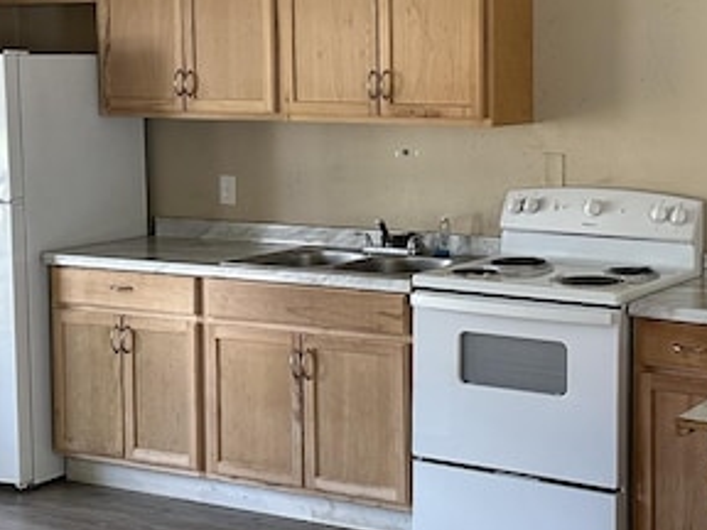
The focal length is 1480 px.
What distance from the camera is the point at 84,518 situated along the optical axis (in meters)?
5.20

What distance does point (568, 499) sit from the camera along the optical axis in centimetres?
429

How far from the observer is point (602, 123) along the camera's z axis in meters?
4.75

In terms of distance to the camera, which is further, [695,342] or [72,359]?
[72,359]

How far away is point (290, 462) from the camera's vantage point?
16.4ft

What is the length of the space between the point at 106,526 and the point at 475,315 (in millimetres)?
1537

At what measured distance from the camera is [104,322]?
5.39 metres

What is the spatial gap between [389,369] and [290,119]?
0.97 m

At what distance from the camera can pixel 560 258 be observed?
4.82 m

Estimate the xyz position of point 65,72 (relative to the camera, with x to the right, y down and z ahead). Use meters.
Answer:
(-1.05, -0.70, 5.48)

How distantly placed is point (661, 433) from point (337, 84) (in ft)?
5.36

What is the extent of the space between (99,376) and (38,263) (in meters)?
0.46

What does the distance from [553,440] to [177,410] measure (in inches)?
59.4

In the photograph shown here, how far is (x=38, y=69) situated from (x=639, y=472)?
260 centimetres

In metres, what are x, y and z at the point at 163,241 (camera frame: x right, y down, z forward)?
(-0.72, -0.09, 5.78)

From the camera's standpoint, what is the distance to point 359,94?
492 cm

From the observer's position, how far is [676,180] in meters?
4.62

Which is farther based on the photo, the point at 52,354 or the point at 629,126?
the point at 52,354

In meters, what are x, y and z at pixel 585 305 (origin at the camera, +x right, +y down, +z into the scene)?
(0.65, 0.12, 4.16)

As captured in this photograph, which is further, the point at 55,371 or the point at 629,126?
the point at 55,371

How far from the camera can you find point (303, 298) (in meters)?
4.88
